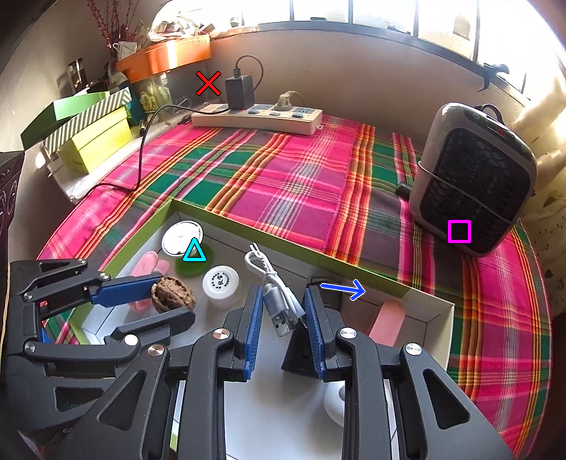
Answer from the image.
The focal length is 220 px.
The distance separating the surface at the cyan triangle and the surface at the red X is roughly 0.589 metres.
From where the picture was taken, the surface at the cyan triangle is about 0.144 metres away.
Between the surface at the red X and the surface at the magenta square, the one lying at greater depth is the surface at the red X.
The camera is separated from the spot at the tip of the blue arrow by 0.138 metres.
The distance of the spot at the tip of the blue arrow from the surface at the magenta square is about 0.122 metres.
